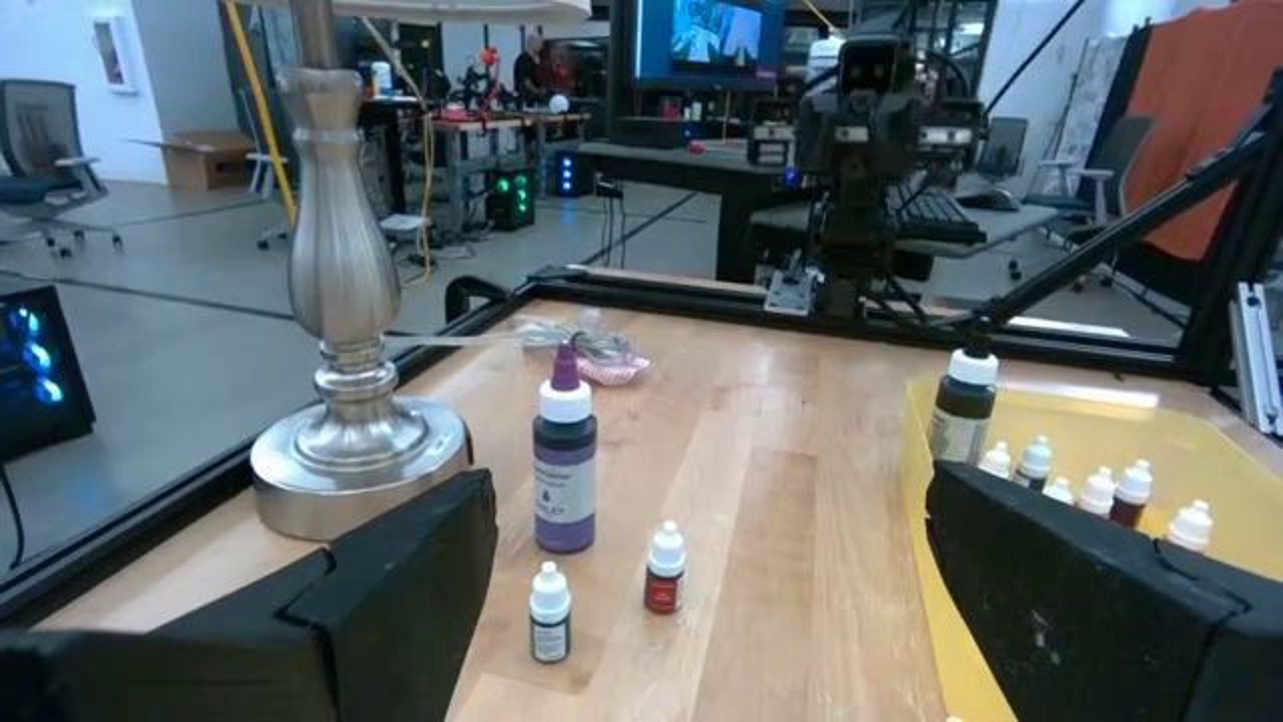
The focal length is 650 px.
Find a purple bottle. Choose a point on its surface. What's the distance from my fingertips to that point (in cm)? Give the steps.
Where the fingertips would meet: at (707, 481), depth ~ 11.0 cm
Purple bottle: at (564, 472), depth ~ 33.9 cm
Forward = object depth - fingertip depth = 33.9 - 11.0 = 22.9 cm
Right of the fingertips ~ -5.3 cm
Down from the fingertips ~ 3.5 cm
Total distance = sqrt(forward**2 + right**2 + down**2) = sqrt(22.9**2 + (-5.3)**2 + 3.5**2) = 23.8 cm
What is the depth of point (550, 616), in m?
0.283
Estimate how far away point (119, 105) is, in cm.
446.1
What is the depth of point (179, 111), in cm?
455.6
